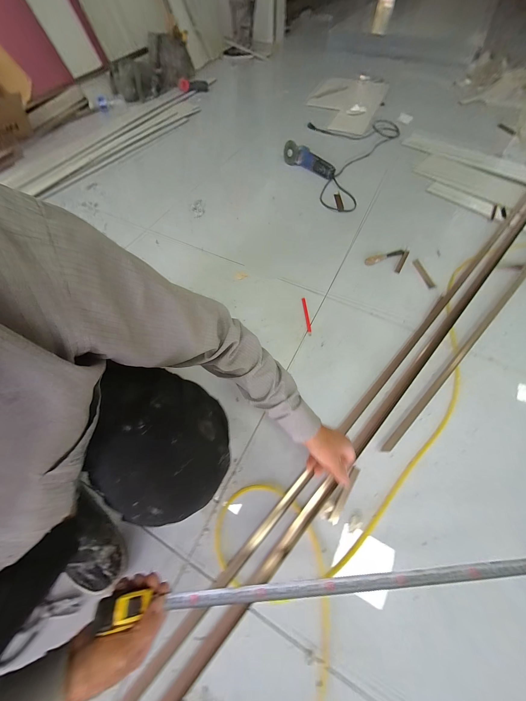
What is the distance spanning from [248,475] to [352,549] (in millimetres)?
262

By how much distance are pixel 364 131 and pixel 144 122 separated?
1.362 meters

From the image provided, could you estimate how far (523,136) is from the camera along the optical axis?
1.254 m

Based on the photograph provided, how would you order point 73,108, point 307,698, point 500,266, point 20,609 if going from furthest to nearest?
point 73,108 > point 500,266 > point 307,698 > point 20,609

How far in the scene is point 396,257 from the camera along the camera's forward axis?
0.865 m

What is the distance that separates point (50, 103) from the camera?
4.561 feet

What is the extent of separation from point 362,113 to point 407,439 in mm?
1814

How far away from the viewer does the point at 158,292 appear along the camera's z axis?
233 millimetres

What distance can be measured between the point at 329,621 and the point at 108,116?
2.533m

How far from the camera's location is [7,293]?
13.7cm

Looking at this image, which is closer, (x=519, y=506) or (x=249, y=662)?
(x=249, y=662)

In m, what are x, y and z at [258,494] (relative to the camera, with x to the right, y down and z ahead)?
(-0.009, 0.334, 0.543)

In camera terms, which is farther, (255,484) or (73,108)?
(73,108)

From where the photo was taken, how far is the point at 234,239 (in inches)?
40.01

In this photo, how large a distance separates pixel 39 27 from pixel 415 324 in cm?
241.6

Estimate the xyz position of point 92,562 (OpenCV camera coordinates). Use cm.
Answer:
(-33.3, 41.5, 45.7)

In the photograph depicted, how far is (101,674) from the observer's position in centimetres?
27.5

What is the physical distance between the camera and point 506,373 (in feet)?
2.189

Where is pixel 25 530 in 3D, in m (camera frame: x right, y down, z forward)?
(-0.206, 0.156, 0.202)

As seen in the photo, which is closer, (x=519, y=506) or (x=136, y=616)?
(x=136, y=616)

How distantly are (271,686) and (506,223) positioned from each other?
5.043 ft

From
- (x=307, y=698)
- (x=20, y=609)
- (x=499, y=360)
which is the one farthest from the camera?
(x=499, y=360)

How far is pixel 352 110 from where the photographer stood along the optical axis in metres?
1.364
